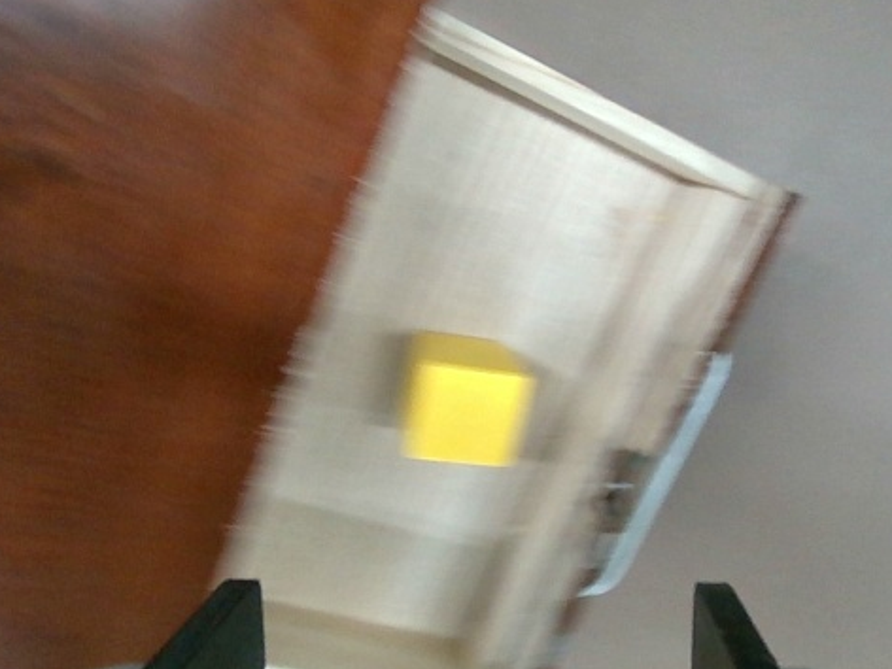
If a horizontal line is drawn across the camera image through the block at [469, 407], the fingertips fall below it.
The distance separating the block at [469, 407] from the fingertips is 7.4 inches.
